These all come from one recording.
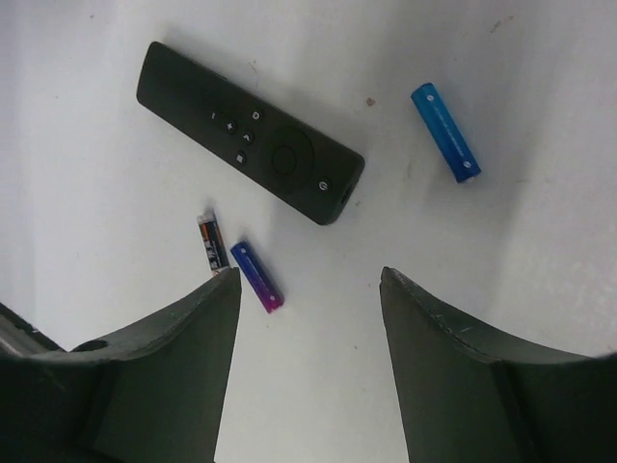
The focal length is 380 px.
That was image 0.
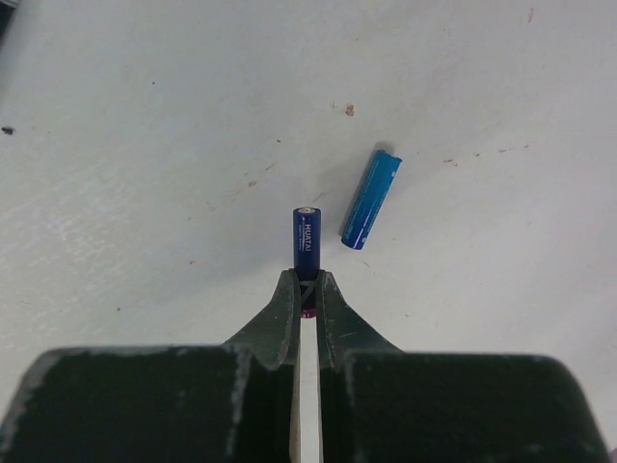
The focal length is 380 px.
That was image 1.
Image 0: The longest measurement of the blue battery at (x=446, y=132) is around 4.2 cm.
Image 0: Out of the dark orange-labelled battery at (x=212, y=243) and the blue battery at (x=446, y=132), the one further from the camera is the dark orange-labelled battery.
